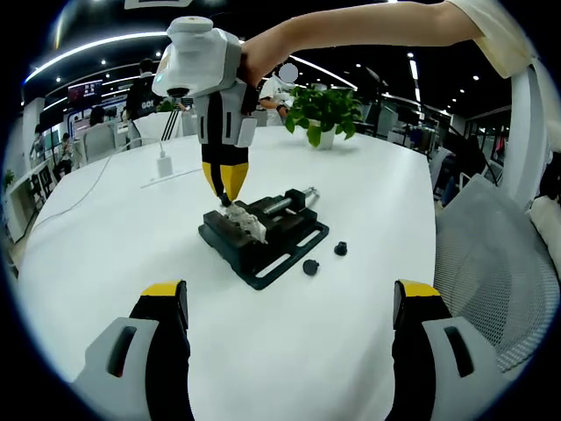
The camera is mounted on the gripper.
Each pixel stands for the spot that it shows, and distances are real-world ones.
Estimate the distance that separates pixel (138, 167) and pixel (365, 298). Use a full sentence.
The real-world distance between pixel (138, 167) and pixel (365, 298) is approximately 69.9 cm.

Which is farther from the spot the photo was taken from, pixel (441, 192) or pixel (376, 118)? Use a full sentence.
Of pixel (441, 192) and pixel (376, 118), the camera is farther from pixel (441, 192).

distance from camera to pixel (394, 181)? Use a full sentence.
From the lens, pixel (394, 181) is about 53.0 cm away.

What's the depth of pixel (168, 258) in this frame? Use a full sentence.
The distance between the lens and pixel (168, 258) is 19.6 cm.

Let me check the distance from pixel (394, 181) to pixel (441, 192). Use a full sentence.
The real-world distance between pixel (394, 181) and pixel (441, 192) is approximately 265.1 cm.

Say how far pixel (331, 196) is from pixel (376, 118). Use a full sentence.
The distance of pixel (331, 196) from pixel (376, 118) is about 188.9 cm.

